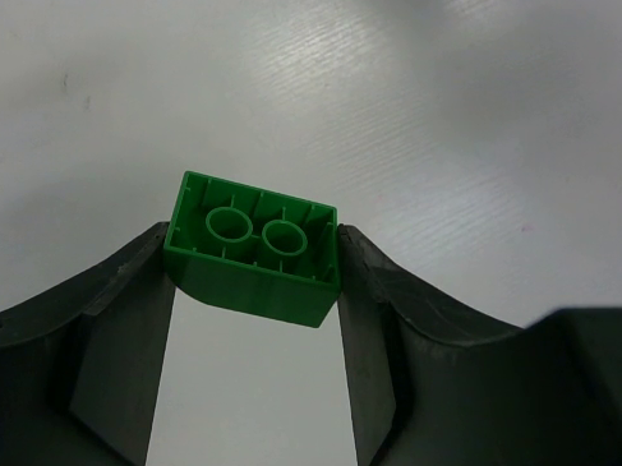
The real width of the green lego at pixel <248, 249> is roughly 5 cm.
